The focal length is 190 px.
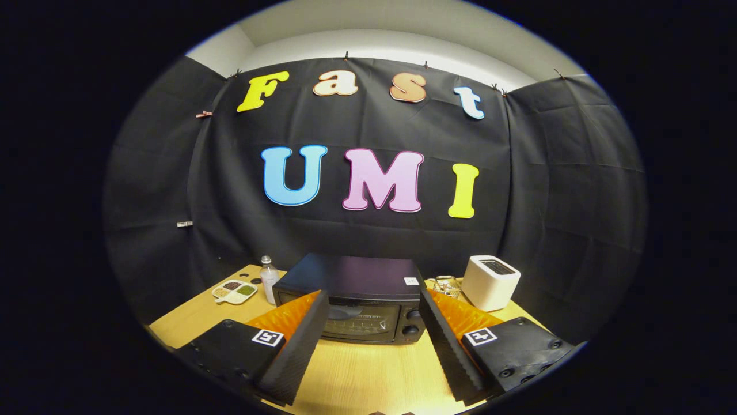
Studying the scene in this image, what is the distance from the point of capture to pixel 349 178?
80.5 cm

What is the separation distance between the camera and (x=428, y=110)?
819 mm

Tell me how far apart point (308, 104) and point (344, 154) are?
1.259ft

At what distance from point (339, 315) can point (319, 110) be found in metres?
0.938

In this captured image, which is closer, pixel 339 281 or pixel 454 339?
pixel 454 339

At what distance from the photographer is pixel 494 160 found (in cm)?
86.7

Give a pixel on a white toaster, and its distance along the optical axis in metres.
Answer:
(490, 281), 0.454 metres

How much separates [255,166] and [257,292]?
648mm

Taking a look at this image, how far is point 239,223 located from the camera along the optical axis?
732 mm

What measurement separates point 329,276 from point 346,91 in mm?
949

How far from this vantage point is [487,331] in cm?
6.1

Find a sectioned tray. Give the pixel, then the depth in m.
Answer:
[235, 292], 0.452 m

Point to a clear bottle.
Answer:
(269, 279)

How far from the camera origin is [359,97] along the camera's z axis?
0.766m

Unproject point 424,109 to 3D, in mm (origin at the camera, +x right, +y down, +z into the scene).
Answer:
(263, -635, 816)

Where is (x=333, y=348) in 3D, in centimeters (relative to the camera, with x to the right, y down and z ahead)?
(-9.5, 35.6, 32.6)

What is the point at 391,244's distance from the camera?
0.838 m

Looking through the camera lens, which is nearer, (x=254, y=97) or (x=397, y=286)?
(x=397, y=286)

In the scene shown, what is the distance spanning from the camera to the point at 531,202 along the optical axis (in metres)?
0.834
